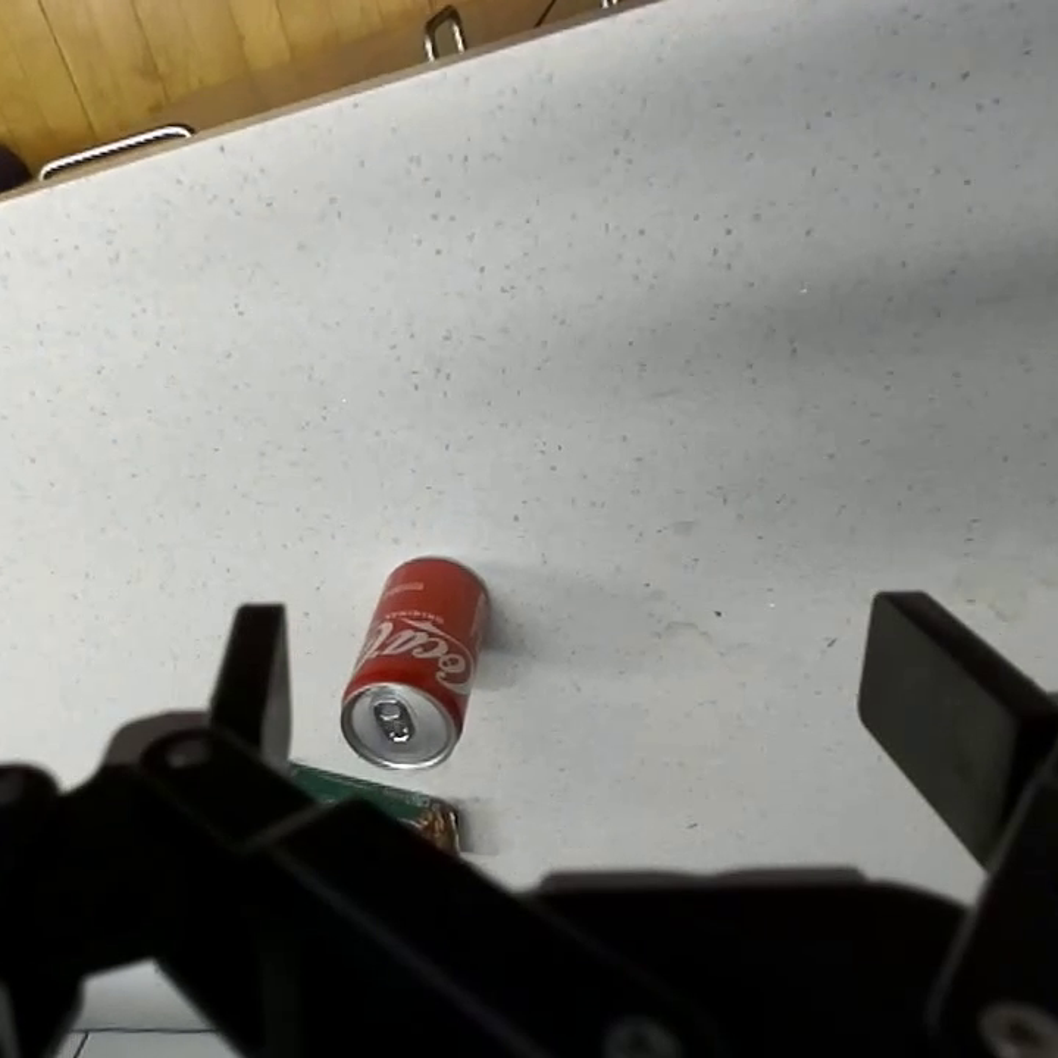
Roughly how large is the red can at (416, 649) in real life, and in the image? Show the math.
Real size ≈ 11.0 cm
Opposite edges: (389, 767), (438, 557)
Size in the image = √((438 - 389)² + (767 - 557)²) = 216 px
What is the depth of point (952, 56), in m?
0.393
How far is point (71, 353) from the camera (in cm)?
54.4
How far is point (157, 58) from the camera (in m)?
1.334
